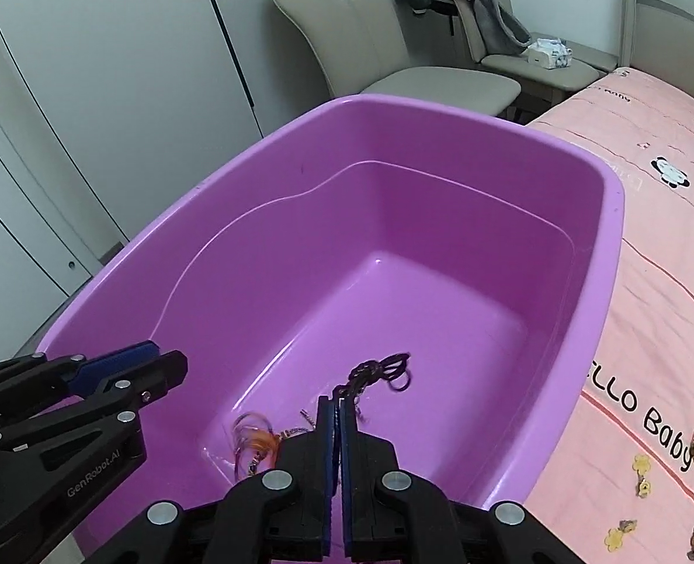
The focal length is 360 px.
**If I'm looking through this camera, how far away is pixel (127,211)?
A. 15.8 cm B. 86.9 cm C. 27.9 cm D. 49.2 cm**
B

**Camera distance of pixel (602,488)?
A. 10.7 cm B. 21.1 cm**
B

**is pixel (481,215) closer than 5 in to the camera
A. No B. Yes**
A

